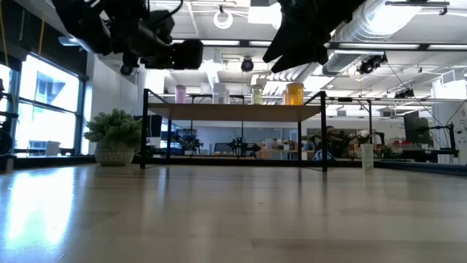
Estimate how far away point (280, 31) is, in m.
0.37
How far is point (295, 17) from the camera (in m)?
0.34
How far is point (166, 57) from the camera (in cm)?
50.2
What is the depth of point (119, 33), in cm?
39.5
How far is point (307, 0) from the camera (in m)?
0.30
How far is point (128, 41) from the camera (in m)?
0.39
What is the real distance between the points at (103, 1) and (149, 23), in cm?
10.9
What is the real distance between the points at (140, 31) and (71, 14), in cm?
10.2
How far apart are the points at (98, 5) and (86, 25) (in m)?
0.04
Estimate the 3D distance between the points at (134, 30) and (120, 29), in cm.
2.2
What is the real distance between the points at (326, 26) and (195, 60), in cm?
25.4
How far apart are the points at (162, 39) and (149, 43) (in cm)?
4.4
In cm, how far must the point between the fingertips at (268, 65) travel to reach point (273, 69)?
2.0
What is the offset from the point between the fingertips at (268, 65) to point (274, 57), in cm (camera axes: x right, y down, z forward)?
0.5, -0.4, -3.0
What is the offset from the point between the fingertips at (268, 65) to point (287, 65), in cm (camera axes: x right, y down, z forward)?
3.5, -0.2, 0.8
